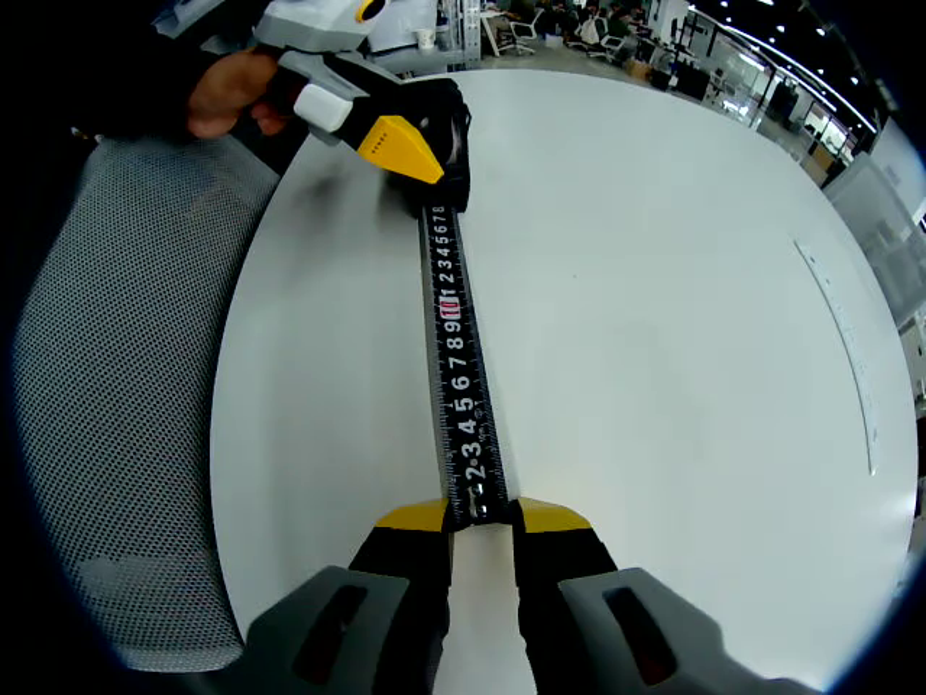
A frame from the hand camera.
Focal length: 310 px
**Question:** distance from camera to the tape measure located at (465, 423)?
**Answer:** 4.7 inches

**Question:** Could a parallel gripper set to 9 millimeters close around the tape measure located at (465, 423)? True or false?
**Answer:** false

